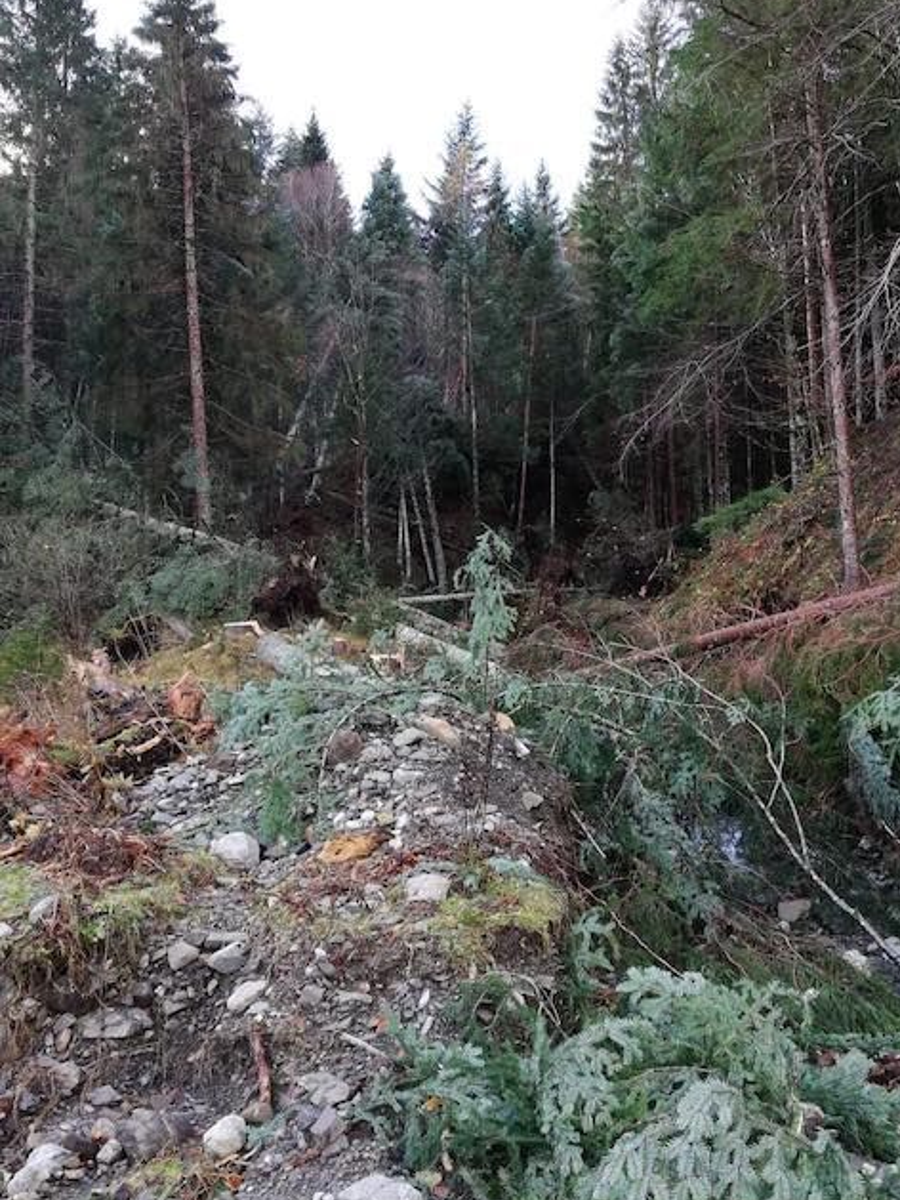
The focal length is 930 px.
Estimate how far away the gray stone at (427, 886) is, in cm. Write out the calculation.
Edge pixels: (404, 887), (450, 887)
Actual span ≈ 18.2 cm
Apparent span = 450 − 404 = 46 px
Distance = focal length × actual span / apparent span = 930 × 18.2 / 46 = 368.0 cm
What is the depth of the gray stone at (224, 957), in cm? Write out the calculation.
Edge pixels: (206, 958), (247, 958)
Actual span ≈ 15.4 cm
Apparent span = 247 − 206 = 41 px
Distance = focal length × actual span / apparent span = 930 × 15.4 / 41 = 349.3 cm
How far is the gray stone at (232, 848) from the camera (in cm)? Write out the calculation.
Edge pixels: (209, 850), (261, 850)
Actual span ≈ 23.8 cm
Apparent span = 261 − 209 = 52 px
Distance = focal length × actual span / apparent span = 930 × 23.8 / 52 = 425.7 cm
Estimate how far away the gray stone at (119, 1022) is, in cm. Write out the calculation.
Edge pixels: (77, 1026), (151, 1023)
Actual span ≈ 26.1 cm
Apparent span = √((151 − 77)² + (1026 − 1023)²) = 74 px
Distance = focal length × actual span / apparent span = 930 × 26.1 / 74 = 328.0 cm
